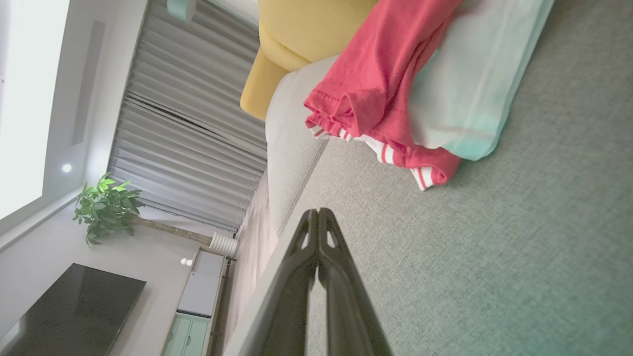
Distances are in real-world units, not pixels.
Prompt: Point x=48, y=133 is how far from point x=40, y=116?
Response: ~26 centimeters

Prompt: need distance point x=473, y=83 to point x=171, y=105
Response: ~401 centimeters

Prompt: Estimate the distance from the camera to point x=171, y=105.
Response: ~345 centimeters

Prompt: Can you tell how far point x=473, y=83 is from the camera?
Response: ~15 centimeters

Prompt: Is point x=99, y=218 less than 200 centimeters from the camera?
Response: No

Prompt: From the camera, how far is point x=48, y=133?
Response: ~262 centimeters

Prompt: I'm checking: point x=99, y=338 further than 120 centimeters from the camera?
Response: Yes

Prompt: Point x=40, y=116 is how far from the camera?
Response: ~244 centimeters

